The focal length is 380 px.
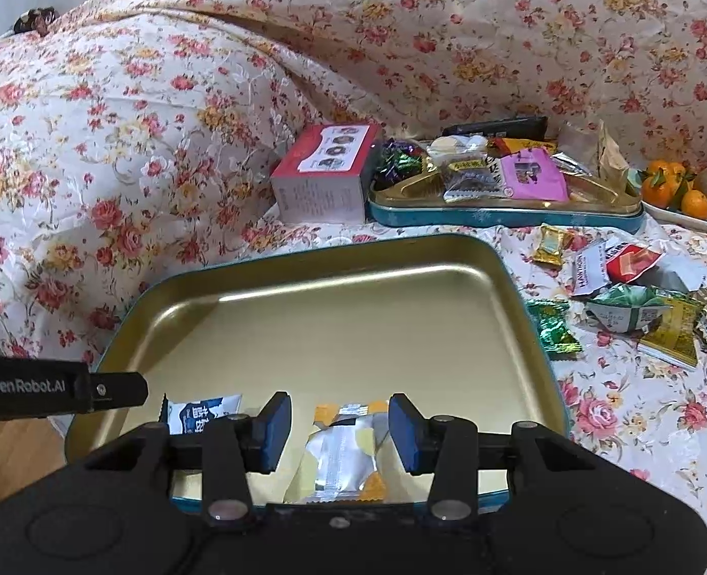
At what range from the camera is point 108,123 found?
0.277 metres

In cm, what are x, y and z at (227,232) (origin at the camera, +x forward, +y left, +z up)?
(41.0, 14.2, 6.3)

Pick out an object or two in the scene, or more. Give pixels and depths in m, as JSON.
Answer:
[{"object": "red-and-white box", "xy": [322, 177], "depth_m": 0.377}, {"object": "yellow-and-silver packet", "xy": [343, 458], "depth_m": 0.184}]

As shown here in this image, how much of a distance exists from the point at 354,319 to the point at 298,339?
0.148ft

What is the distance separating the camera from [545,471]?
62mm

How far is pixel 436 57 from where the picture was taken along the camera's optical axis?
1.316ft

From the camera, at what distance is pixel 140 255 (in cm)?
30.0

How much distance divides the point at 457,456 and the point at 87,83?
434 millimetres

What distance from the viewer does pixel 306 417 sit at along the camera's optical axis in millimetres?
230

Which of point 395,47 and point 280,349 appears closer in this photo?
point 280,349

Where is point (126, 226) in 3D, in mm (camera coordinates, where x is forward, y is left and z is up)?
(279, 192, 54)

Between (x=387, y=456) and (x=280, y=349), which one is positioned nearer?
(x=387, y=456)

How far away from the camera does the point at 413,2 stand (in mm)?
347

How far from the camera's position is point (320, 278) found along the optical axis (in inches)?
12.85

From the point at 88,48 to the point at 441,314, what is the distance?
0.478 metres

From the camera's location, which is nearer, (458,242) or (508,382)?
(508,382)

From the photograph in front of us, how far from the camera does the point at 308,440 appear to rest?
19.9 centimetres

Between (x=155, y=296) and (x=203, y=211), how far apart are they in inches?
3.91
